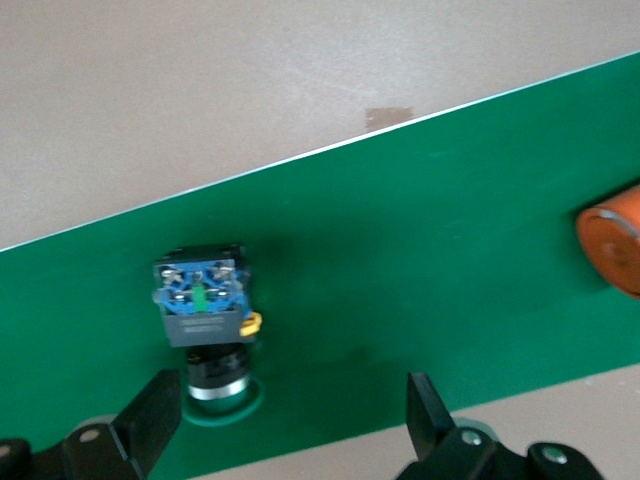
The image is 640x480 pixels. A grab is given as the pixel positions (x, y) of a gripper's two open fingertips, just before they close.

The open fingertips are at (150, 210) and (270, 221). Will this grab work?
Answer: No

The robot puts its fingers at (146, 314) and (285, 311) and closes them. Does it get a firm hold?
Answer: Yes

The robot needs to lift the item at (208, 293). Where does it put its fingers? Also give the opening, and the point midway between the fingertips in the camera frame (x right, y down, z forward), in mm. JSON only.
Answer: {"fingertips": [[135, 320], [295, 348]], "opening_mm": 79, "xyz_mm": [-53, 45, 190]}

